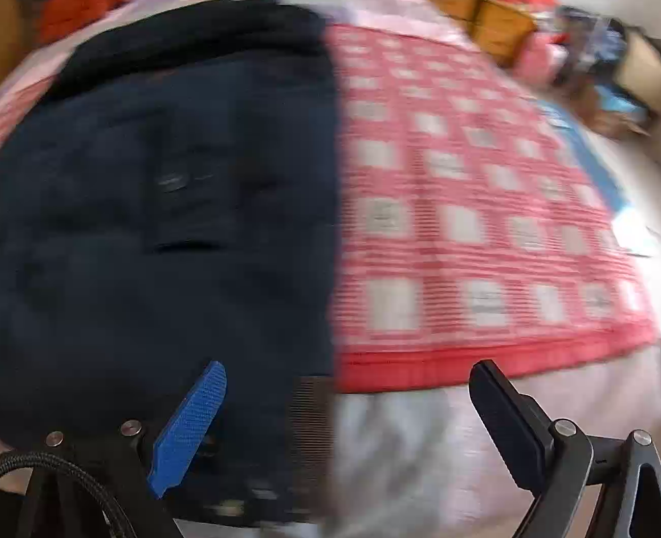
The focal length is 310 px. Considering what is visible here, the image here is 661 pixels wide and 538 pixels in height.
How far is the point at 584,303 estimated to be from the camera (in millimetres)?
247

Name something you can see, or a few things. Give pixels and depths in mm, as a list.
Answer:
- navy coat (144,214): 202 mm

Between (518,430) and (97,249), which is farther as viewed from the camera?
(97,249)

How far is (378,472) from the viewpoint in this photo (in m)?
0.17

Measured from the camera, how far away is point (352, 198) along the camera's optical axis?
0.870 feet

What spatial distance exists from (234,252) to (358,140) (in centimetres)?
18.8

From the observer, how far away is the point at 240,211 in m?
0.21

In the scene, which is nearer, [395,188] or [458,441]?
[458,441]

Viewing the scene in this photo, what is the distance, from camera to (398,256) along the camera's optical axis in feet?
0.79

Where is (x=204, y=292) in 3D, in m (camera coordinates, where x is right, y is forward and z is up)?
(-0.075, 0.177, -0.014)

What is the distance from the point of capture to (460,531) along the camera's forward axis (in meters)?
0.15

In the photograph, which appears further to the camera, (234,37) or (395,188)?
(234,37)

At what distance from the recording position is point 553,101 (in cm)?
157.4

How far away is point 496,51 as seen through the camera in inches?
59.84

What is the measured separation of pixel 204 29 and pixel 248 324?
17.53 inches

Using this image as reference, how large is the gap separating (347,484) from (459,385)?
101 millimetres

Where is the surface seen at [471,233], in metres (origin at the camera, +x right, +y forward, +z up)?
(0.128, 0.267, 0.033)

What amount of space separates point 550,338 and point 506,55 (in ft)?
7.38
